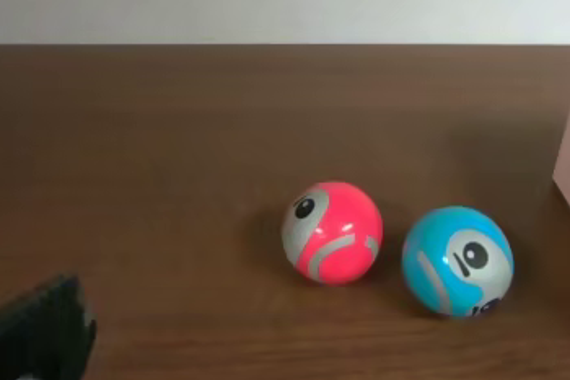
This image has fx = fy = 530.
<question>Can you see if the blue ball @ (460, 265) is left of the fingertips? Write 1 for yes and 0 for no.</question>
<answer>0</answer>
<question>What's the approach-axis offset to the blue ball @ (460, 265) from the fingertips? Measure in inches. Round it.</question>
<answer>5 in.</answer>
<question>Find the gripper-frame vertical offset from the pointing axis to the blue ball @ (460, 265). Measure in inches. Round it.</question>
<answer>Down: 4 in.</answer>
